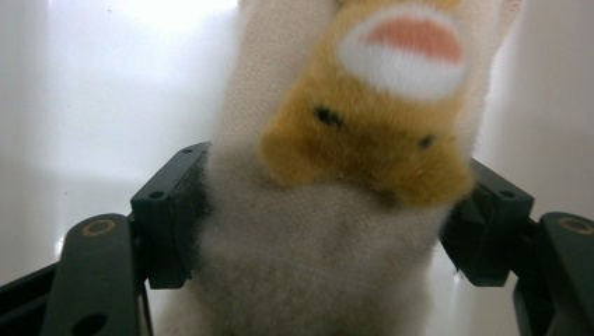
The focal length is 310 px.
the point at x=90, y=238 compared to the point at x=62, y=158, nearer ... The point at x=90, y=238
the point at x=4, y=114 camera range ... 102 mm
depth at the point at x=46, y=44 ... 105 mm
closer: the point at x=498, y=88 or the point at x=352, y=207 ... The point at x=352, y=207
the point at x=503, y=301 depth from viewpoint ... 154 mm
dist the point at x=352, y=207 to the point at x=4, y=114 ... 119 mm
